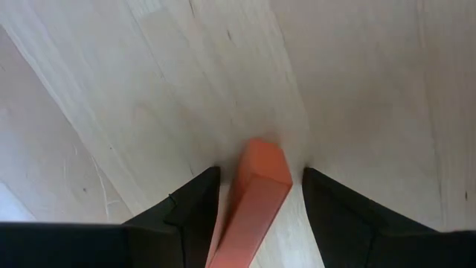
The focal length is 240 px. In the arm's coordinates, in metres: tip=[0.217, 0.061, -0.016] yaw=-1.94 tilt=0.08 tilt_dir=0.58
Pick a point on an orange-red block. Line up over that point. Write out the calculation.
Orange-red block: pixel (263, 182)
Where the gripper would land: (262, 178)
Error right in the picture ~ -0.001 m
Error up in the picture ~ 0.011 m
Picture right, in the arm's axes = (cos(yaw), sin(yaw)) = (cos(-1.94), sin(-1.94)) = (-0.361, -0.933)
Picture up, in the arm's axes = (-sin(yaw), cos(yaw)) = (0.933, -0.361)
Move = error right * picture right + error up * picture up = -0.001 * (-0.361, -0.933) + 0.011 * (0.933, -0.361) = (0.011, -0.003) m
New position = tip + move = (0.217, 0.061) + (0.011, -0.003) = (0.228, 0.058) m
Length of the move = sqrt(0.011**2 + (-0.003)**2) = 0.011 m
Lined up before moving (within 0.02 m)? 0.011 < 0.02, so yes
